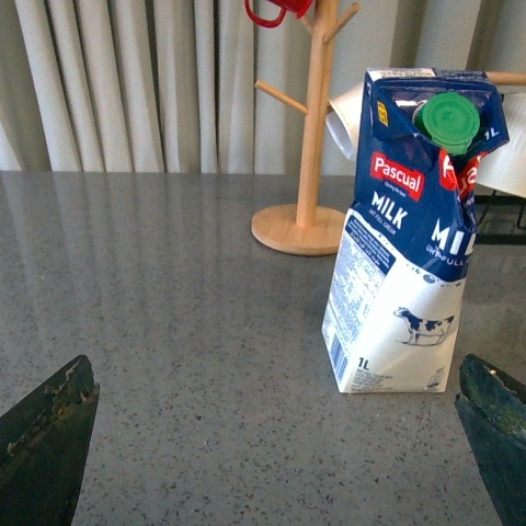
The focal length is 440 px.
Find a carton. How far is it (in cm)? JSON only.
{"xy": [409, 235], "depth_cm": 24.3}
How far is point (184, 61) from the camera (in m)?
0.638
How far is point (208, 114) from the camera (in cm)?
67.9
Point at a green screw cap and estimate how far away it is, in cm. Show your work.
Position in the image: (447, 117)
Opposite edges: (426, 103), (472, 136)
Apparent size = sqrt((472 - 426)**2 + (136 - 103)**2) = 57 px
Physical size ~ 2.9 cm
Distance from the camera = focal length * physical size / apparent size = 440 * 2.9 / 57 = 22.4 cm
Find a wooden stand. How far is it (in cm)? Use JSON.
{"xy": [304, 229], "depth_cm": 50.6}
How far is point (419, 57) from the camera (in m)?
0.646
